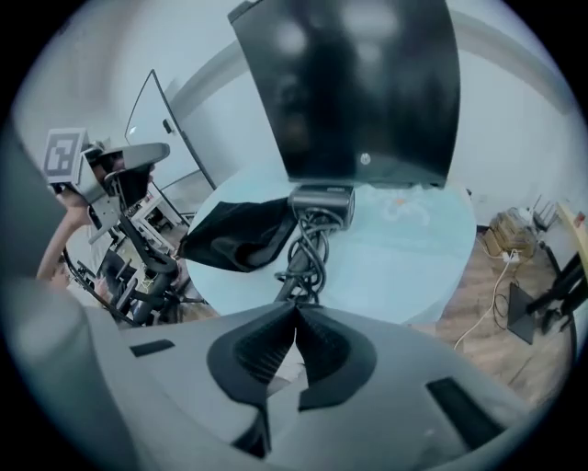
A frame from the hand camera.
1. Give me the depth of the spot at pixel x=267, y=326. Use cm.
About 7.2 centimeters
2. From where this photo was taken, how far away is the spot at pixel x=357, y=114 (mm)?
About 194 millimeters
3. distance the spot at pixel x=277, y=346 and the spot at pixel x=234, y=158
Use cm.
About 130.4 centimeters
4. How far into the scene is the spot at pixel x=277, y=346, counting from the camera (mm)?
About 79 millimeters
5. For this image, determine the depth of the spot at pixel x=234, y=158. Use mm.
About 1047 millimeters
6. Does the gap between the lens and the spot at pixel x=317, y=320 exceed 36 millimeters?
Yes
